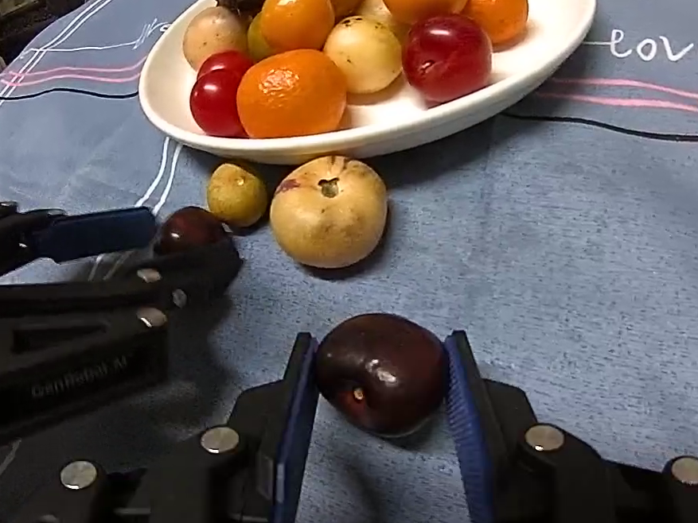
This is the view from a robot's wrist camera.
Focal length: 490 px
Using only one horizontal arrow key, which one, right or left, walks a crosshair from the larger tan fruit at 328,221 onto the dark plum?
left

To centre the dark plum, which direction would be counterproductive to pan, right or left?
right

